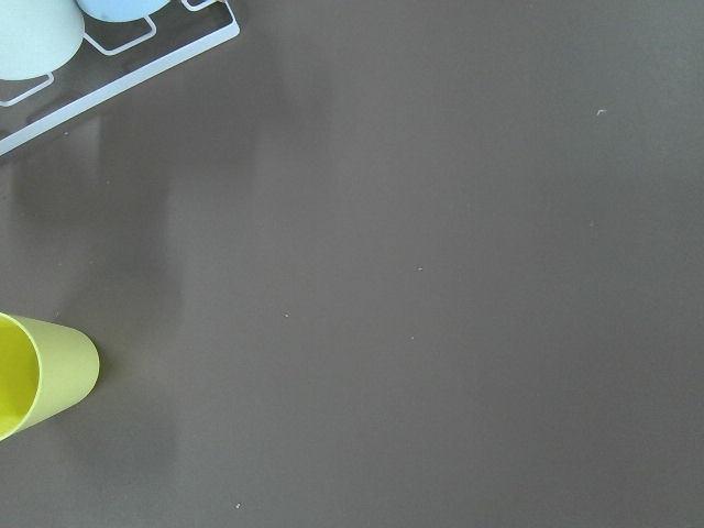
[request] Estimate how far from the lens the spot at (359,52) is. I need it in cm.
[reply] about 38.6cm
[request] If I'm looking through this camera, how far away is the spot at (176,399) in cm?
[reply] about 36.1cm
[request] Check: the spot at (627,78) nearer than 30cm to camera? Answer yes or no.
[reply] no
